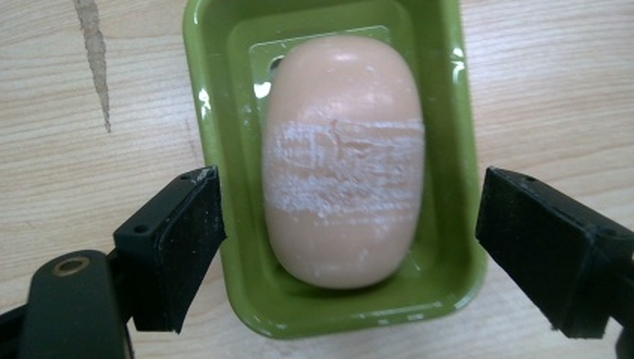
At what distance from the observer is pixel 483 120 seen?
14.5cm

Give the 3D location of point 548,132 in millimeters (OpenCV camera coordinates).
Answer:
(104, -21, 145)

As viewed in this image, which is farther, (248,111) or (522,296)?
(522,296)

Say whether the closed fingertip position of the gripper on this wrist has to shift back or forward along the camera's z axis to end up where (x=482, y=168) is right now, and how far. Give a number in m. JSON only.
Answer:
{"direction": "forward", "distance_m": 0.033}

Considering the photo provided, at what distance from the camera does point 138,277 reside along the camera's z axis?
0.214ft

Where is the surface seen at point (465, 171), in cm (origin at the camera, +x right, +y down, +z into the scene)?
(5.3, -0.3, 11.6)

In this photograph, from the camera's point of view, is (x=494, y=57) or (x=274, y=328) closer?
(x=274, y=328)

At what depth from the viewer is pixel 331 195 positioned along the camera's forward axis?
108 mm

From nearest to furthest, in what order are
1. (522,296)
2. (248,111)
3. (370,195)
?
(370,195)
(248,111)
(522,296)

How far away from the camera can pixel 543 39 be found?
0.14 metres

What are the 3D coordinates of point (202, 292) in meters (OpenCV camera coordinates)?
(-0.052, 0.051, 0.148)

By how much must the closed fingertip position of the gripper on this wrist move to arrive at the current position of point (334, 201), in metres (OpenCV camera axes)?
(-0.004, 0.000, -0.005)

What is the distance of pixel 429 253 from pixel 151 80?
14.0cm

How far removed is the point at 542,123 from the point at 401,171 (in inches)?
3.35

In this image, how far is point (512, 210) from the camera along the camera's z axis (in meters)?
0.08

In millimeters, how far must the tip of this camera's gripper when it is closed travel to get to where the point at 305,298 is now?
41

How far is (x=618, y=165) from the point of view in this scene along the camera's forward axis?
147 mm

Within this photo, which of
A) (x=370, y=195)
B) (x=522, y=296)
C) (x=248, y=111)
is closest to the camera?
(x=370, y=195)

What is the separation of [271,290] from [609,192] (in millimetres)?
157

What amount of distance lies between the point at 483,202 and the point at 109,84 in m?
0.15

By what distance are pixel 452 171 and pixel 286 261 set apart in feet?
0.23

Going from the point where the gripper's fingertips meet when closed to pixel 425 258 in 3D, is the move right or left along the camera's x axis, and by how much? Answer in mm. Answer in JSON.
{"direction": "right", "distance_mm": 35}

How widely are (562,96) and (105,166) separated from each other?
20.7cm

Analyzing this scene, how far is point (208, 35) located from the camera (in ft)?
0.37

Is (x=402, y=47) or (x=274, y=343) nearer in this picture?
(x=402, y=47)

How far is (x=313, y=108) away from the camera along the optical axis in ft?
0.34

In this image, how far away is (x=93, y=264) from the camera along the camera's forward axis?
0.06 meters
